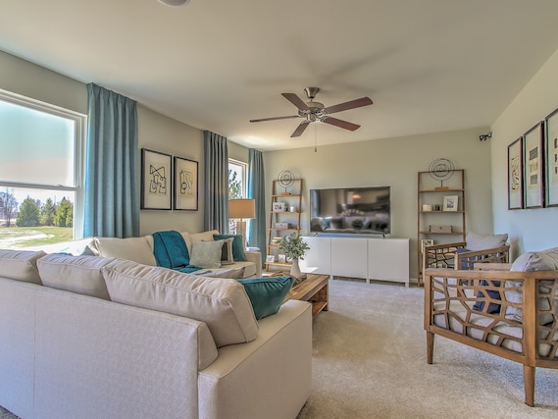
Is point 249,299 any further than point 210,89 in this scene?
No

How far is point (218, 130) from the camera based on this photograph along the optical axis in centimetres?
469

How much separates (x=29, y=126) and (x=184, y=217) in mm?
2092

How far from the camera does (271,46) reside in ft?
7.62

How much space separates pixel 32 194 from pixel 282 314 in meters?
2.65

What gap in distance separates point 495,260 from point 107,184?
4252mm

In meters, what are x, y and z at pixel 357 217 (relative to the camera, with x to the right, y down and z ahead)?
(1.38, 0.14, 5.32)

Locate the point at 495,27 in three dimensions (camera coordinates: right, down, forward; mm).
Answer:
(1512, -1269, 2140)

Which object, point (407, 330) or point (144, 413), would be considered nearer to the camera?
point (144, 413)

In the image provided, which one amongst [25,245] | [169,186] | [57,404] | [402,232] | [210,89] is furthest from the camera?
[402,232]

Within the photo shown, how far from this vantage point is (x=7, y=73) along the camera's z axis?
2409 mm

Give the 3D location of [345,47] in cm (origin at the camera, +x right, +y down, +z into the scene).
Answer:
(52, -126, 235)

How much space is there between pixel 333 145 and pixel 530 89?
3.05m

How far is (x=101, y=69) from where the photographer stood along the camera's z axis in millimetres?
2679

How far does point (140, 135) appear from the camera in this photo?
12.0ft

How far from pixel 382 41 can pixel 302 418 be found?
8.43 ft

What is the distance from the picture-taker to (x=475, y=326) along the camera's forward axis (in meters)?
2.01

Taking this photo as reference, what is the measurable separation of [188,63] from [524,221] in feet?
12.3

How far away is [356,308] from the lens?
11.8 ft

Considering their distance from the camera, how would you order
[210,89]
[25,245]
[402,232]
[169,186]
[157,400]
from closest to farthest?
[157,400]
[25,245]
[210,89]
[169,186]
[402,232]

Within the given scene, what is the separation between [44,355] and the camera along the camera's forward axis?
142cm

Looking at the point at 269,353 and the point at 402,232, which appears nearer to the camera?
the point at 269,353

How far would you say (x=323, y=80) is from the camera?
2931 mm
